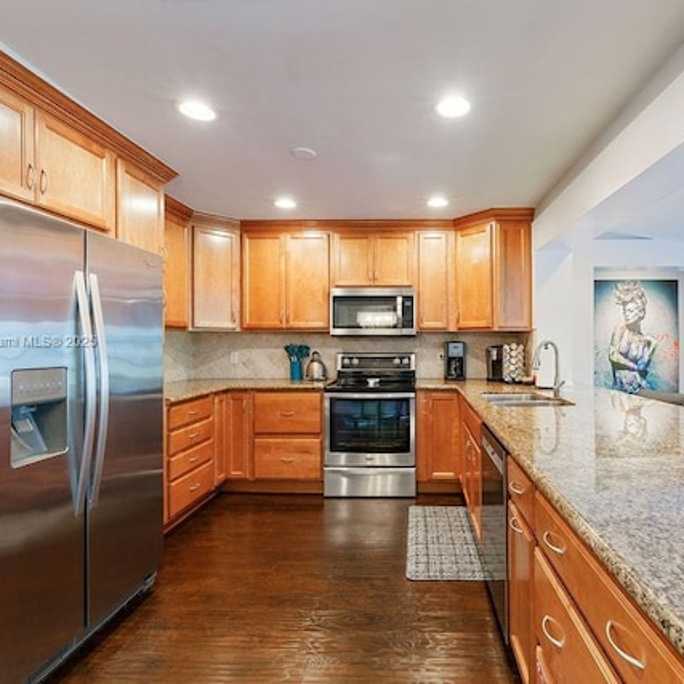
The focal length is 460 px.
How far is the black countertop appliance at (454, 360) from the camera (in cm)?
411.3
